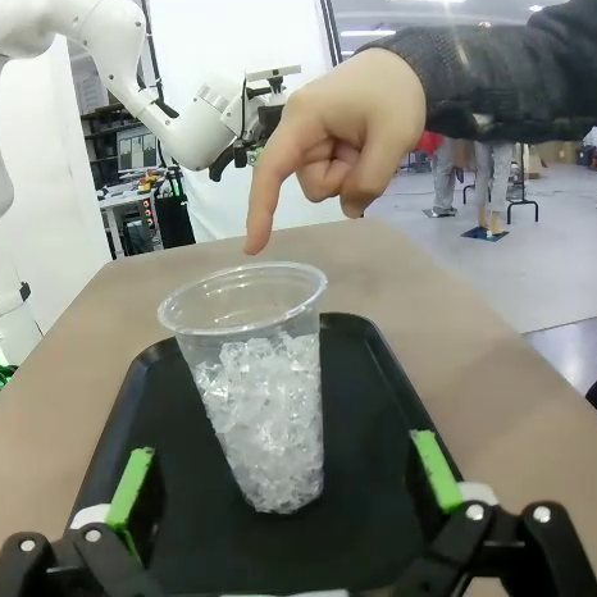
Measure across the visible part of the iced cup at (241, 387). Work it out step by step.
True size ≈ 13.7 cm
Edges: (240, 486), (243, 266)
Size in the image = √((243 - 240)² + (486 - 266)²) = 220 px
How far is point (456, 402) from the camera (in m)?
0.352
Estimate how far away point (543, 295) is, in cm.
242.2
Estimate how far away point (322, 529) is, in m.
0.262
